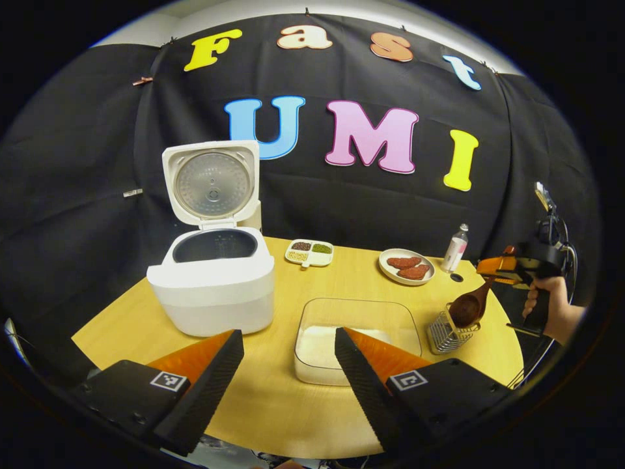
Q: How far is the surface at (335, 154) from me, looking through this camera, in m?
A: 0.714
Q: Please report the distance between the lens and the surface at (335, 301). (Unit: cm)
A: 36.6
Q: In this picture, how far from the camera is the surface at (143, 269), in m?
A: 0.806
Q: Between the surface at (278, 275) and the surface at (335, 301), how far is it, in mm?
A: 259
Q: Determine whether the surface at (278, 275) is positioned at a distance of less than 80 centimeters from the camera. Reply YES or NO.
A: YES
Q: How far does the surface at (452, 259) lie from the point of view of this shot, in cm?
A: 60.1
